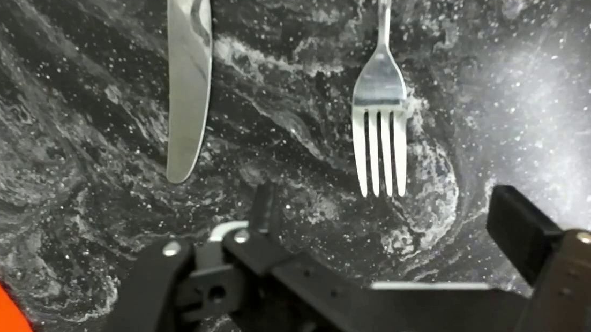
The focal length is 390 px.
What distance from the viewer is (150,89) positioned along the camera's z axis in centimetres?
19.9

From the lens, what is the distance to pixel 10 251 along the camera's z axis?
8.90 inches

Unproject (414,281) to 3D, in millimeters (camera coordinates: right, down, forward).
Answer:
(67, 65, 220)

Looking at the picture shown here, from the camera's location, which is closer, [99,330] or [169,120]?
[169,120]

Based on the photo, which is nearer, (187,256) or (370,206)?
(187,256)

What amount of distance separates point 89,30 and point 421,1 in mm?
160

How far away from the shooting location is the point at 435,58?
18.9cm

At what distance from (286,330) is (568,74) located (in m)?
0.185

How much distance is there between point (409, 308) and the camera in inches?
3.21

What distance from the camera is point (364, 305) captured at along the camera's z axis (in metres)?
0.080

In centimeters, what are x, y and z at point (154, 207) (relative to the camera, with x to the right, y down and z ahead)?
(-7.6, 2.2, 21.5)

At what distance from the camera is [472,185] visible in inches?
8.05

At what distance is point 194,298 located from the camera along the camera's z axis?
0.112m

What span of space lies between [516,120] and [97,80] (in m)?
0.211

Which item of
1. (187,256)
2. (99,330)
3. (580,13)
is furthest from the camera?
(99,330)

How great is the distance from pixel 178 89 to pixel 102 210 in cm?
8.0

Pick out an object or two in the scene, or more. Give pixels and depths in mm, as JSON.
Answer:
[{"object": "black speckled counter", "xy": [288, 143], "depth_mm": 203}, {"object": "silver fork", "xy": [380, 84], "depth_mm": 191}]

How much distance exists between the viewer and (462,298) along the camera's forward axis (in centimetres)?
9.2
